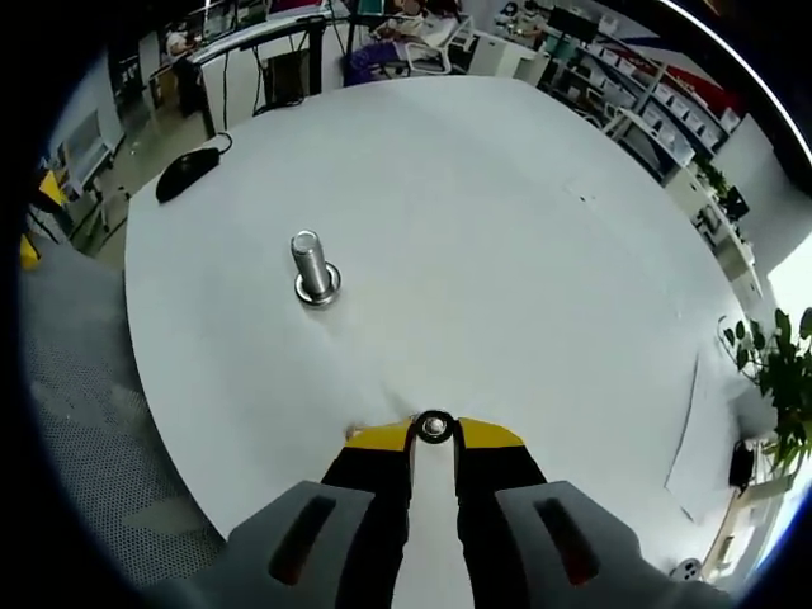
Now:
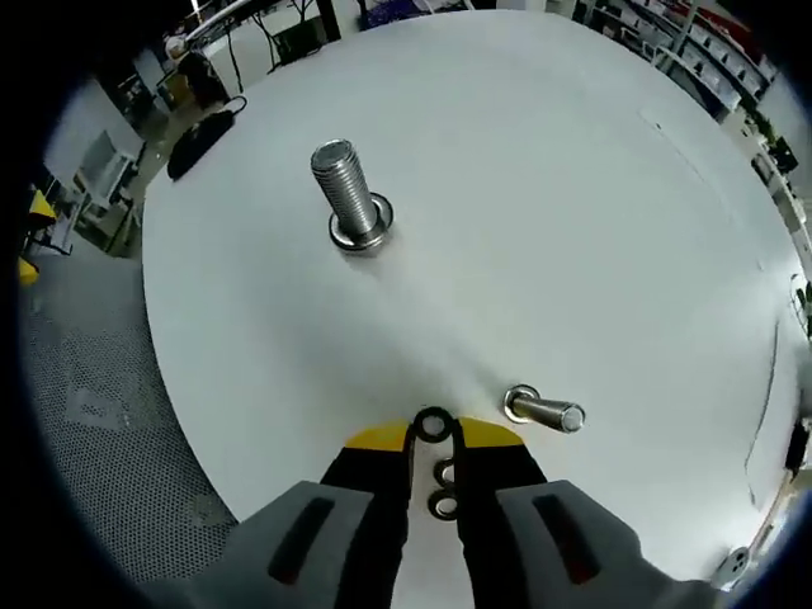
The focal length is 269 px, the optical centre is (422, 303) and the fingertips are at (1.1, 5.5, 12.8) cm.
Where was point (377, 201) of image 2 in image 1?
[330, 269]
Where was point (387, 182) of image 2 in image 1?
[341, 239]
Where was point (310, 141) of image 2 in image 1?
[280, 202]
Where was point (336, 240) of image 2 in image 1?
[299, 294]
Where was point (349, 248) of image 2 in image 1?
[308, 302]
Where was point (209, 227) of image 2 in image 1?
[192, 259]
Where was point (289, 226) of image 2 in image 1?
[261, 275]
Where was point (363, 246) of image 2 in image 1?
[318, 303]
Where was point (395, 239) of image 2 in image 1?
[343, 297]
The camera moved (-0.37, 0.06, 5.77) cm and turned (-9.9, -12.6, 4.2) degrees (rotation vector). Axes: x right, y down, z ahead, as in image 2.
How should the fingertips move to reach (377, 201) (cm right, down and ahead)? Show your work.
Match in image 1: (330, 269)
Lens distortion: too large to triangulate
Estimated depth ≈ 13.7 cm
Right of the camera ≈ -2.4 cm
Down from the camera ≈ -5.6 cm
From the fingertips = (right, down, depth) − fingertips = (-2.4, -5.6, 13.7) − (1.1, 5.5, 12.8) = (-3.5, -11.1, 0.9) cm
Between the fingers? no
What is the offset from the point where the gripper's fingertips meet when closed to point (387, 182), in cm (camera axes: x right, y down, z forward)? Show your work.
Match in image 1: (341, 239)
Lens distortion: too large to triangulate
Estimated depth ≈ 16.2 cm
Right of the camera ≈ -2.3 cm
Down from the camera ≈ -8.0 cm
From the fingertips = (right, down, depth) − fingertips = (-2.3, -8.0, 16.2) − (1.1, 5.5, 12.8) = (-3.4, -13.5, 3.4) cm
Between the fingers? no
